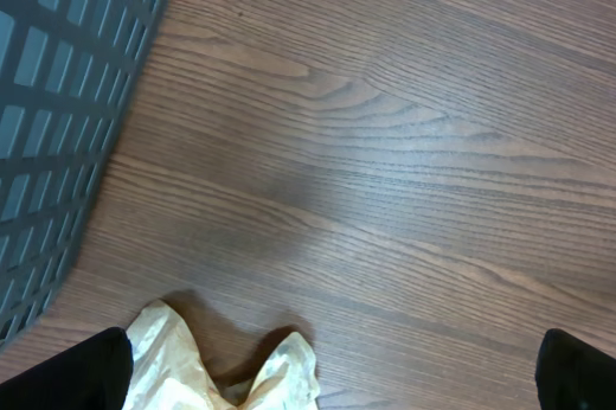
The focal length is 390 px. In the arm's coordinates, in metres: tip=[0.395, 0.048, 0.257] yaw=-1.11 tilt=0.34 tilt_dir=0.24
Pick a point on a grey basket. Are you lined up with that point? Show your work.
Grey basket: at (46, 55)
Going straight down, the gripper lands at: (306, 215)
Gap right in the image ≈ -0.129 m
Gap up in the image ≈ 0.098 m
Image right, in the arm's axes = (cos(yaw), sin(yaw)) = (cos(-1.11), sin(-1.11)) = (0.445, -0.896)
Image up, in the arm's axes = (-sin(yaw), cos(yaw)) = (0.896, 0.445)
Move = gap right × image right + gap up × image up = -0.129 × (0.445, -0.896) + 0.098 × (0.896, 0.445) = (0.030, 0.159) m
New position = tip + move = (0.395, 0.048) + (0.030, 0.159) = (0.425, 0.207) m
Distance to move = √(0.030² + 0.159²) = 0.162 m
Lined up (within 0.02 m)? 0.162 ≥ 0.02, so no
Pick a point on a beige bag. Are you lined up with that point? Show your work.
Beige bag: at (173, 396)
Going straight down, the gripper lands at: (306, 215)
Gap right in the image ≈ -0.109 m
Gap up in the image ≈ -0.141 m
Image right, in the arm's axes = (cos(yaw), sin(yaw)) = (cos(-1.11), sin(-1.11)) = (0.445, -0.896)
Image up, in the arm's axes = (-sin(yaw), cos(yaw)) = (0.896, 0.445)
Move = gap right × image right + gap up × image up = -0.109 × (0.445, -0.896) + (-0.141) × (0.896, 0.445) = (-0.175, 0.035) m
New position = tip + move = (0.395, 0.048) + (-0.175, 0.035) = (0.220, 0.083) m
Distance to move = √((-0.175)² + 0.035²) = 0.178 m
Lined up (within 0.02 m)? 0.178 ≥ 0.02, so no
